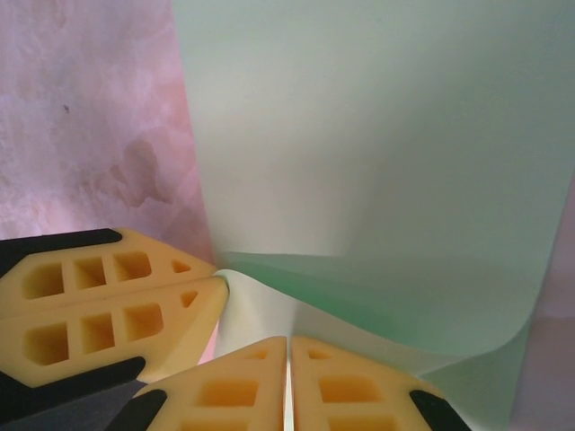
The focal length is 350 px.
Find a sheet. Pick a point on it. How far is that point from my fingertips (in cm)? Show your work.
Where the fingertips would meet: at (290, 352), depth: about 9.3 cm
Sheet: at (377, 162), depth: about 8.1 cm
Ahead = object depth - fingertip depth = 8.1 - 9.3 = -1.2 cm
Right of the fingertips: about 2.0 cm
Down from the fingertips: about -4.9 cm
Total distance = sqrt(ahead^2 + right^2 + down^2) = sqrt((-1.2)^2 + 2.0^2 + (-4.9)^2) = 5.4 cm
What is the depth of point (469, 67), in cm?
6.6
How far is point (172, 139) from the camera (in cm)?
12.7
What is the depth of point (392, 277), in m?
0.087
